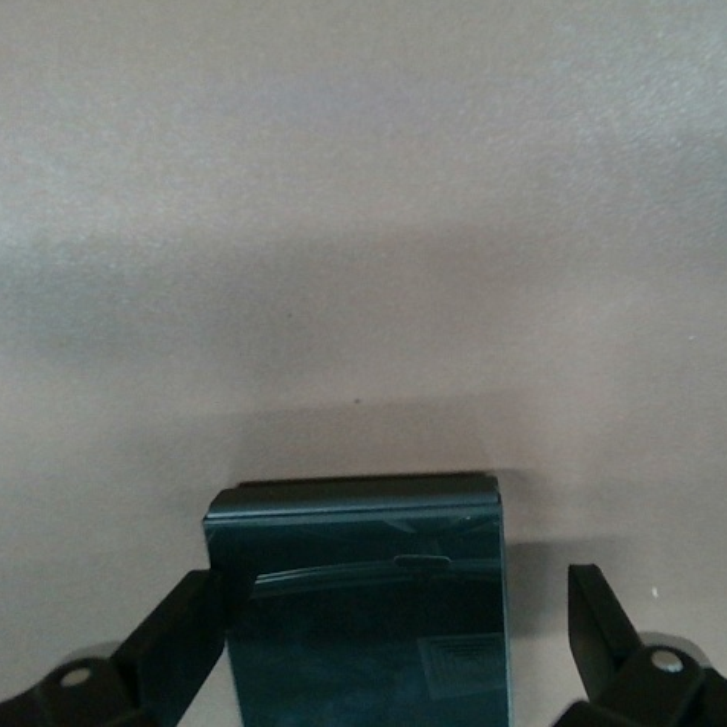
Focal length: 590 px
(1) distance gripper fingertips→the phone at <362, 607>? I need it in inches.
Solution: About 1.0 inches.
